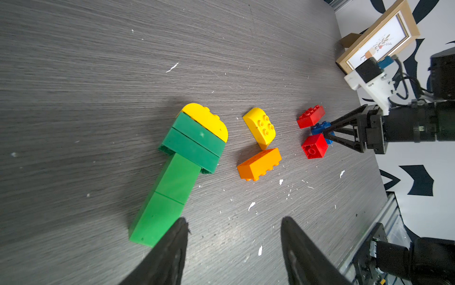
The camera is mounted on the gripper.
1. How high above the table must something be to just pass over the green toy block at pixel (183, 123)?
34 mm
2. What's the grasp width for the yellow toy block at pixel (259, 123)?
36 mm
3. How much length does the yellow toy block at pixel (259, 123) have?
59 mm
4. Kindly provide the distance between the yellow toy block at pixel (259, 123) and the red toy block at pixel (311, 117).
137 mm
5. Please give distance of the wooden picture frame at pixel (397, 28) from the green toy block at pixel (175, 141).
736 mm
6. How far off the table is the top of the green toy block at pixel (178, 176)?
33 mm
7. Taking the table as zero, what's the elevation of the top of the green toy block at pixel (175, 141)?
33 mm
